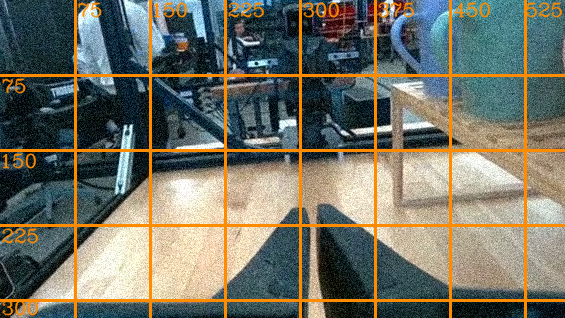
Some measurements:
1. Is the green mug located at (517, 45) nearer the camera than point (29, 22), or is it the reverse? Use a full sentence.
Between the green mug located at (517, 45) and point (29, 22), the one that comes first in depth is the green mug located at (517, 45).
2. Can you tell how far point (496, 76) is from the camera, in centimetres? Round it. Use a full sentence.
Measured from the camera, point (496, 76) is 27 centimetres away.
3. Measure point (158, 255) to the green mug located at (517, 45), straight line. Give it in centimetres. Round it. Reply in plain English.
Straight-line distance, point (158, 255) to the green mug located at (517, 45): 42 centimetres.
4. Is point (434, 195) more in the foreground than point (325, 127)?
Yes.
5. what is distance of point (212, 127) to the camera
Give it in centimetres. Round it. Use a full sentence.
Looking through the camera, point (212, 127) is about 77 centimetres away.
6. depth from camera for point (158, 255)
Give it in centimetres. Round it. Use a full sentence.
Point (158, 255) appears at a camera distance of 46 centimetres.
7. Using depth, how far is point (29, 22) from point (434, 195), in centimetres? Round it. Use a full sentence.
The direct distance between point (29, 22) and point (434, 195) works out to 322 centimetres.
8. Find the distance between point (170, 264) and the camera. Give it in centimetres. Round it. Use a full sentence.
The camera is separated from point (170, 264) by 43 centimetres.
